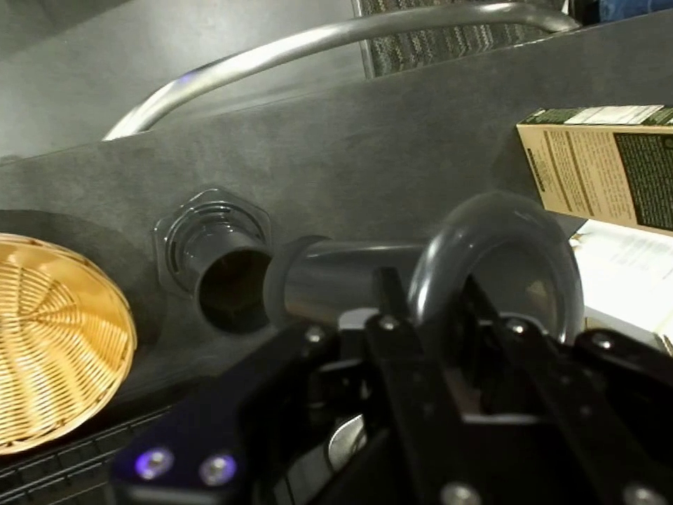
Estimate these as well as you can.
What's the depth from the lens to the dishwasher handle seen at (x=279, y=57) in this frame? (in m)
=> around 0.505 m
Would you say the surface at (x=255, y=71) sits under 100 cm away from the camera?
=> yes
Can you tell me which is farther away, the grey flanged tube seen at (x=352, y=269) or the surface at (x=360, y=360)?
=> the grey flanged tube seen at (x=352, y=269)
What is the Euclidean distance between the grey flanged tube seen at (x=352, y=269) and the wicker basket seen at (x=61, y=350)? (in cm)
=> around 29.6 cm
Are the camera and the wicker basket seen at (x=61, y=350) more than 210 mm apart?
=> yes
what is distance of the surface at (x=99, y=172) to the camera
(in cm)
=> around 38.7 cm
